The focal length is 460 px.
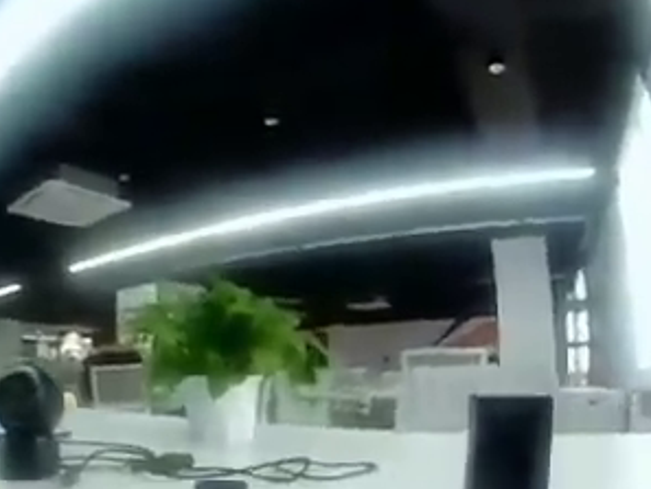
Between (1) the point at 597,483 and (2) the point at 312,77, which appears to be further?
(2) the point at 312,77

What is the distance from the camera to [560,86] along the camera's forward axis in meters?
2.74

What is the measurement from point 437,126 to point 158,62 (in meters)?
1.91

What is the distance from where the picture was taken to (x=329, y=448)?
75.1cm

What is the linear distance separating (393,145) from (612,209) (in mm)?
2115

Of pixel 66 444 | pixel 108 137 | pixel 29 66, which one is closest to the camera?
pixel 66 444

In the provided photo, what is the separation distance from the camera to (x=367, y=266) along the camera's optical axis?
5.20 metres

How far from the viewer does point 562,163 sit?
358.3cm

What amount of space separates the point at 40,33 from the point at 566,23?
289.3 centimetres

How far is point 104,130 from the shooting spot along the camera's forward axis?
301.9 cm

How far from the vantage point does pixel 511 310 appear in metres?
4.53

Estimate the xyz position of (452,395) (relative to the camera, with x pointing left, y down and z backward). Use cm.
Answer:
(-39.8, 43.6, -132.6)

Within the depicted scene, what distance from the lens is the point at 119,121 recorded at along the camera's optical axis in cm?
296.8

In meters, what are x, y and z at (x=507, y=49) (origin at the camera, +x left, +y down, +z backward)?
(-1.121, -1.218, -2.499)

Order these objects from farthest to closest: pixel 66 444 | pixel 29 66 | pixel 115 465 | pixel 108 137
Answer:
1. pixel 108 137
2. pixel 29 66
3. pixel 66 444
4. pixel 115 465

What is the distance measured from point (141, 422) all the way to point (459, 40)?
2538mm

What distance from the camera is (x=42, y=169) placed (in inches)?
128.88

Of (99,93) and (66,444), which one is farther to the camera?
(99,93)

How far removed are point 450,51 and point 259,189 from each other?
6.876 feet

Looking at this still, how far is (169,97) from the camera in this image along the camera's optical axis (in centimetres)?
283.2

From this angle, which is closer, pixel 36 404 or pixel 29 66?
pixel 36 404

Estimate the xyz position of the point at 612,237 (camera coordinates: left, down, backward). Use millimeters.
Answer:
(-2661, -221, -3732)

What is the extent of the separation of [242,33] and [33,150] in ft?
6.15
